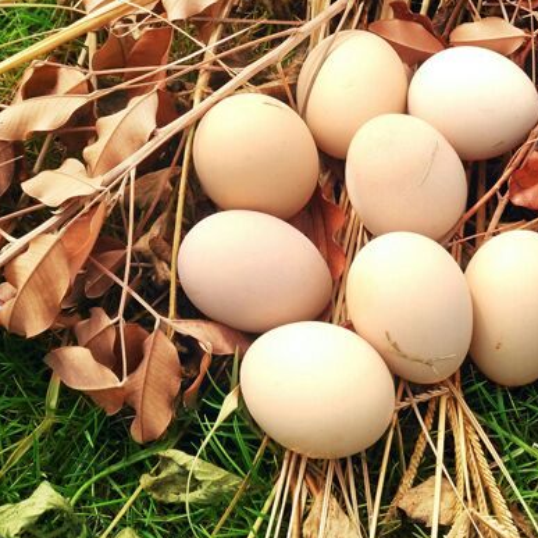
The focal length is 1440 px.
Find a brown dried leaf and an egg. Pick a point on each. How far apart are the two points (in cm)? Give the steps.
Brown dried leaf: pixel (153, 388), depth ≈ 50.6 cm
Egg: pixel (317, 389), depth ≈ 48.3 cm
Offset across the image ≈ 5.9 cm
Depth offset = 50.6 − 48.3 = 2.3 cm
Straight-line distance = √(offset across the image² + depth offset²) = √(5.9² + 2.3²) = 6.3 cm
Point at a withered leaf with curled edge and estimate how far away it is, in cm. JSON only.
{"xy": [47, 273], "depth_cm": 50.1}
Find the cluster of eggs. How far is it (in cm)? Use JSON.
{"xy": [399, 256], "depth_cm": 49.5}
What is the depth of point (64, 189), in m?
0.508
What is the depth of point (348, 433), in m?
0.485
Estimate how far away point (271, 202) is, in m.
0.524
